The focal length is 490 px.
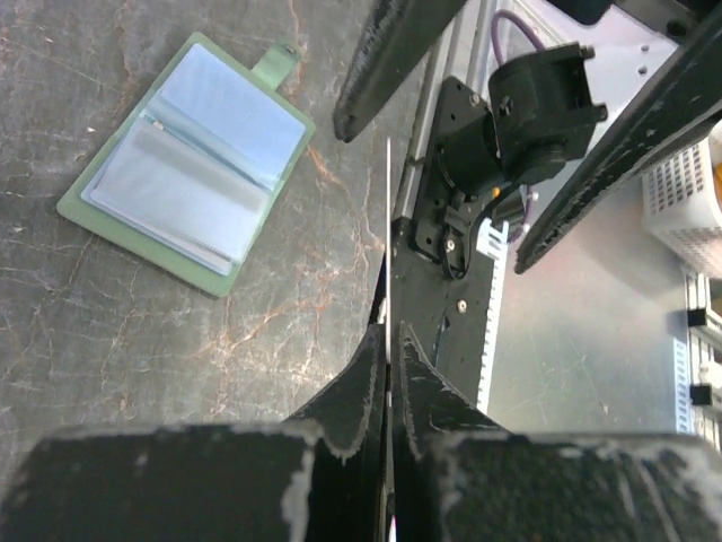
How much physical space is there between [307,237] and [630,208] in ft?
1.648

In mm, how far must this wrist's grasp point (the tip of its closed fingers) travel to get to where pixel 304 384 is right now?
203

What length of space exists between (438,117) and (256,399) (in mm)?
305

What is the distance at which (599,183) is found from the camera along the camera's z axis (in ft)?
0.360

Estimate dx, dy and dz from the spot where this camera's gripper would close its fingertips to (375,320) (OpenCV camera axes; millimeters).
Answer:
(3, 19, 233)

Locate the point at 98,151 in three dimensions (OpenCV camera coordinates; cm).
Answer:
(-15.6, -7.1, 30.1)

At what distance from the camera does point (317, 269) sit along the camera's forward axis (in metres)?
0.364

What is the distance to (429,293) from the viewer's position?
1.363ft

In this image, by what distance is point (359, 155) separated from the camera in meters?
0.410

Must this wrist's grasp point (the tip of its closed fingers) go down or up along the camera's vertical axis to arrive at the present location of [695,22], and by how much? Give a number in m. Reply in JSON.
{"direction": "up", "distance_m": 0.090}

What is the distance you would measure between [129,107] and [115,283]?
11.4 cm

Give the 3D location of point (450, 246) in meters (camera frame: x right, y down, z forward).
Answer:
(0.079, -0.021, 0.426)

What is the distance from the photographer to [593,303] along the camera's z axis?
1.800 feet

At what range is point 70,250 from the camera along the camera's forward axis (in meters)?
0.281

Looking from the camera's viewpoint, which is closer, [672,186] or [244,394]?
[244,394]

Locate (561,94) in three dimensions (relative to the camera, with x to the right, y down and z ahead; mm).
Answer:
(143, -126, 338)

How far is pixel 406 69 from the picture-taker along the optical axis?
0.136m

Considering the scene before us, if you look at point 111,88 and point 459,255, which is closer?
point 111,88

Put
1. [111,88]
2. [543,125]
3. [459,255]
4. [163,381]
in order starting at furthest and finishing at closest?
[459,255]
[543,125]
[111,88]
[163,381]

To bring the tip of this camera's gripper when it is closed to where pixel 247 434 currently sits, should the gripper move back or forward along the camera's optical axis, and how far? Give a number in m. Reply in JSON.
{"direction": "back", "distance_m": 0.114}

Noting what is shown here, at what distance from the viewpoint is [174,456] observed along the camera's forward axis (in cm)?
3.3

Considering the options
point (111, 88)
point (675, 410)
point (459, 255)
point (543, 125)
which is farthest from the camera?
point (675, 410)

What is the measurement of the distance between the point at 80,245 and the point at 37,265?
2.3cm

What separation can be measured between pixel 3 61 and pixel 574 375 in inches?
20.75

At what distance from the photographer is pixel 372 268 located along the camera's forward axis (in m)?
0.391

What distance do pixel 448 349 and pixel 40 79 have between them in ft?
1.099

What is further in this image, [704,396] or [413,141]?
[704,396]
